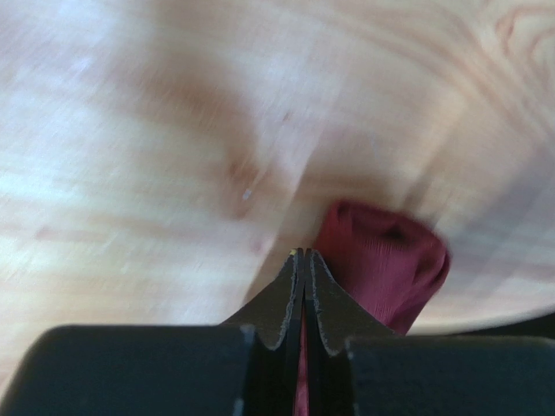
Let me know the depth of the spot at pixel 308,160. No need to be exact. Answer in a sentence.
The distance between the lens and the spot at pixel 308,160 is 14 centimetres.
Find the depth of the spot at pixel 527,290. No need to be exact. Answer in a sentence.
The camera's distance to the spot at pixel 527,290 comes out to 25 centimetres.
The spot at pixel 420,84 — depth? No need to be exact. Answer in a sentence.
From where the picture was taken, the spot at pixel 420,84 is about 14 centimetres away.
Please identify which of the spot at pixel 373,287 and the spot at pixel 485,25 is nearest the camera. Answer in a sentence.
Of the spot at pixel 485,25 and the spot at pixel 373,287, the one nearer the lens is the spot at pixel 485,25.
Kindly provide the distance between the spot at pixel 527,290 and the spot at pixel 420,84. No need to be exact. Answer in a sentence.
The real-world distance between the spot at pixel 527,290 and the spot at pixel 420,84 is approximately 19 centimetres.
